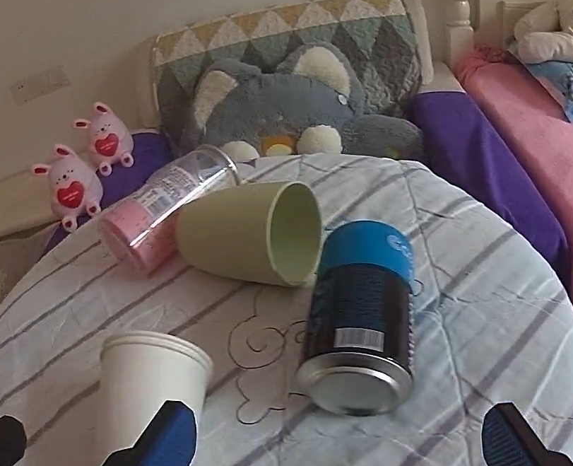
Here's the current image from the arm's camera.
Quick one: depth of pixel column 422, row 46?
Answer: 982 millimetres
Compared to pixel column 477, row 171, how much farther from the lens is pixel column 325, row 90?
Answer: 275 millimetres
what is distance of pixel column 205, row 333 to the camera
Answer: 321 millimetres
what is distance between pixel column 205, row 333 and pixel column 486, row 138
Answer: 654 millimetres
In the actual world, pixel column 287, row 129 is how far from pixel column 477, row 171?
Answer: 428 millimetres
What depth would a depth sensor at the camera report for pixel column 287, row 129?
Answer: 936 millimetres
Verify: pixel column 486, row 138 has smaller depth from the camera than pixel column 98, row 52. Return a boolean.
Answer: True
What's the length of the vector from pixel column 422, row 46 to pixel column 325, row 90?
Answer: 291 millimetres
